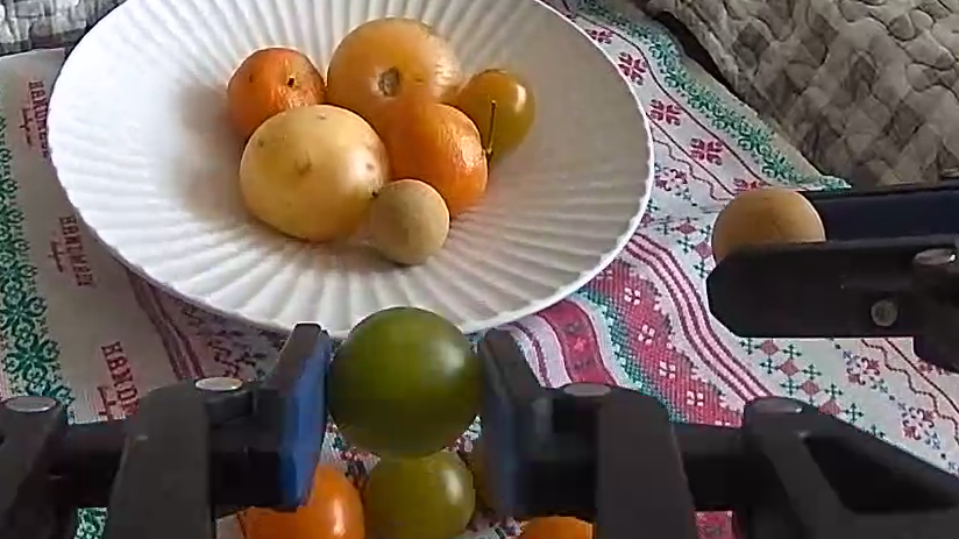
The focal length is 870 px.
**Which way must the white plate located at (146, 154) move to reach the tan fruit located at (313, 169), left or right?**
right

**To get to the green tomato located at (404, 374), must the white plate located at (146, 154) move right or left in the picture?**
right

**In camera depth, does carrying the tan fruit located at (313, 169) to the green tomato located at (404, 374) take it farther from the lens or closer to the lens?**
closer

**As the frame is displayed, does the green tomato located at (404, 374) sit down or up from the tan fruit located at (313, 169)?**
down

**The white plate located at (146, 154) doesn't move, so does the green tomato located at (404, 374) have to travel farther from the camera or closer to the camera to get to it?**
farther

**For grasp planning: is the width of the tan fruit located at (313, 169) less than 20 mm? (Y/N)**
N

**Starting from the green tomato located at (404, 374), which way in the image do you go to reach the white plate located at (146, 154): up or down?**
up

